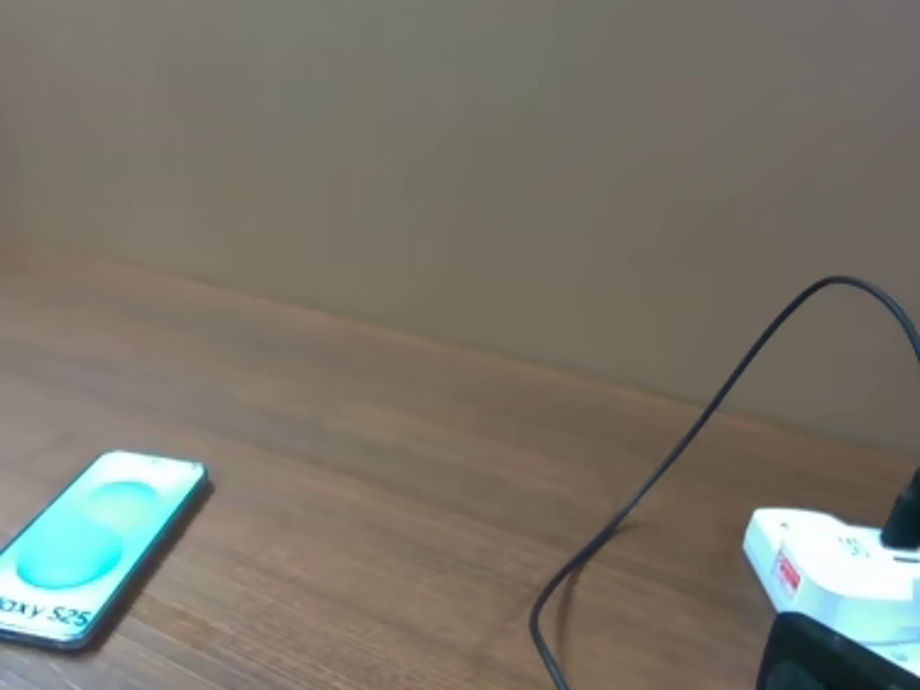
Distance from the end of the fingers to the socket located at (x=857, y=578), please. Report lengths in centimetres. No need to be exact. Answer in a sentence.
It measures 32 cm.
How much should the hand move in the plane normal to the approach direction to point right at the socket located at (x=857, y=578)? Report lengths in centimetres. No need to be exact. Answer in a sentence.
Go 20 cm right and 15 cm down.
